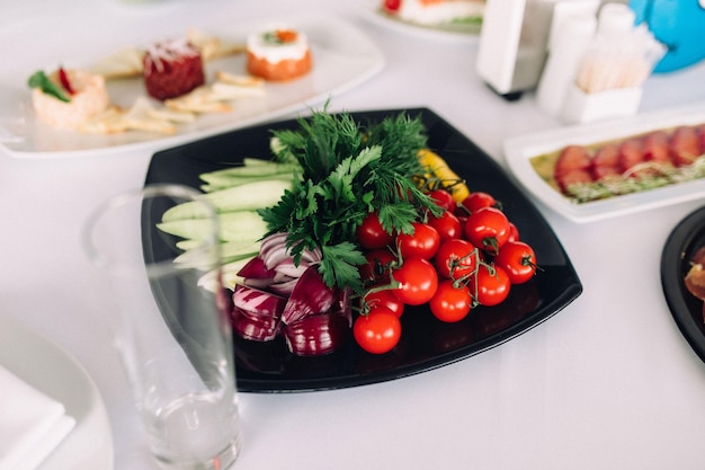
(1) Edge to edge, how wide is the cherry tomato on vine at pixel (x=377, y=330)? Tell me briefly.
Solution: 2.8 centimeters wide.
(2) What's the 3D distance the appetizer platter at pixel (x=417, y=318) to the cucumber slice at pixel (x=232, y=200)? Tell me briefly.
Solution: Roughly 15.9 centimeters.
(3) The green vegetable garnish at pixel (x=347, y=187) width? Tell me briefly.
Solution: About 10.8 centimeters, judging by the image.
